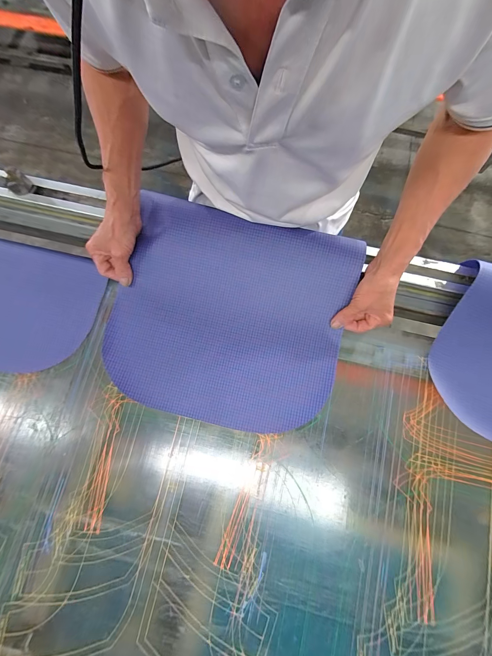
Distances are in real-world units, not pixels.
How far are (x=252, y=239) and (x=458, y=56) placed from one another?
0.292m

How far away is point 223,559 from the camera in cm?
38.8

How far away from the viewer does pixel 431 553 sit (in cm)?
38.7

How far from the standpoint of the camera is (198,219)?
445 mm

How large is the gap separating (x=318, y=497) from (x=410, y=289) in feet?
1.210

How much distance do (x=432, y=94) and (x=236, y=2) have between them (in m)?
0.169

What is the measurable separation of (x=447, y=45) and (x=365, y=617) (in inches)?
24.17

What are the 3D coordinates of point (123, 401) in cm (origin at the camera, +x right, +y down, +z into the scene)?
(-19.4, 11.6, 43.3)

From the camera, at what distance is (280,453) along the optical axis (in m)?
0.419

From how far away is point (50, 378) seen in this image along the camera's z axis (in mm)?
436

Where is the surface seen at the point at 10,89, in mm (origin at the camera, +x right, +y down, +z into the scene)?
(-1117, -1129, 1296)

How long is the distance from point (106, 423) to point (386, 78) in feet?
1.673

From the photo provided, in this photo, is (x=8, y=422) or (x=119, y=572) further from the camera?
(x=8, y=422)

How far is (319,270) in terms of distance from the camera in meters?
0.441

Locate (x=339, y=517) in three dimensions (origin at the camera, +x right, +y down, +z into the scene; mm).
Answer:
(136, 275, 397)

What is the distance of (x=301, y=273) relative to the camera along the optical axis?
0.449m

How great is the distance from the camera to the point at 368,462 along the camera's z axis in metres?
0.415

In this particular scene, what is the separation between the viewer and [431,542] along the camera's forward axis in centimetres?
39.0

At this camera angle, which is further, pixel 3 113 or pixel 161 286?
pixel 3 113

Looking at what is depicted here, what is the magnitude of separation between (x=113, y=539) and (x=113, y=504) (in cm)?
4.6
